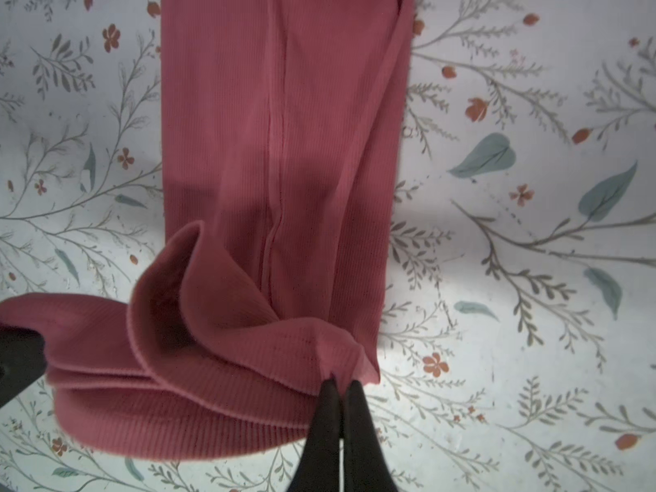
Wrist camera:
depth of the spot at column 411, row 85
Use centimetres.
roughly 15.3 cm
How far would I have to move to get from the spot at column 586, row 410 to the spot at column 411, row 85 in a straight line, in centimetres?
roughly 19.4 cm
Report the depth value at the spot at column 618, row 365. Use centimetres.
roughly 13.9 cm
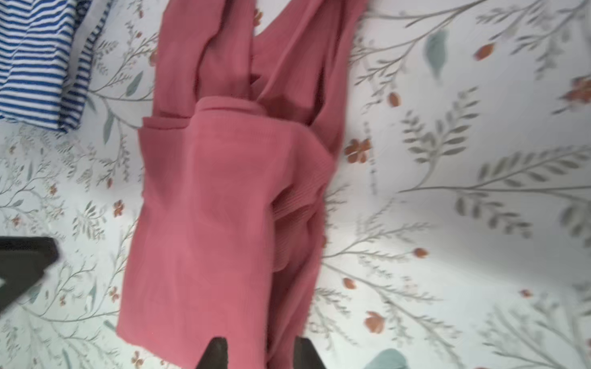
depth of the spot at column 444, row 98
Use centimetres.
roughly 18.0 cm
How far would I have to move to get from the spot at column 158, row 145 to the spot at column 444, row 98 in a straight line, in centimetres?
roughly 21.2 cm
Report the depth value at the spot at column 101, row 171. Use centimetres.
roughly 27.5 cm
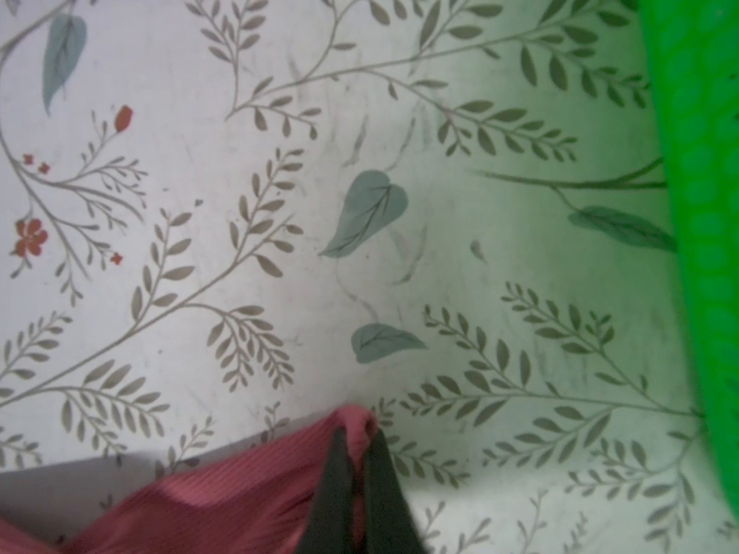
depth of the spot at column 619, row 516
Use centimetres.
roughly 9.9 cm
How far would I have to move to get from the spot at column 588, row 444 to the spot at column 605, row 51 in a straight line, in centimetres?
roughly 11.4 cm
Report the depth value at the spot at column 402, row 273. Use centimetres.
roughly 10.0 cm
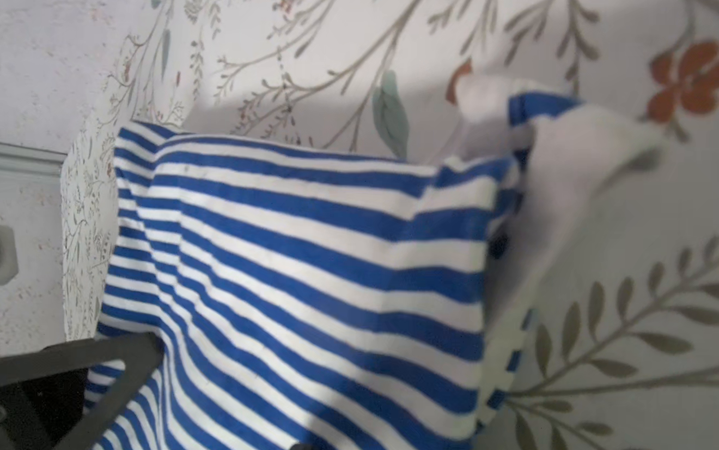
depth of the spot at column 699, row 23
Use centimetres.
roughly 6.5 cm
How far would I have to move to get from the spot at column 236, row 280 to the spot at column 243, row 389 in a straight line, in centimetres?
roughly 3.4 cm
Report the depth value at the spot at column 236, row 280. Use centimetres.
roughly 12.6 cm
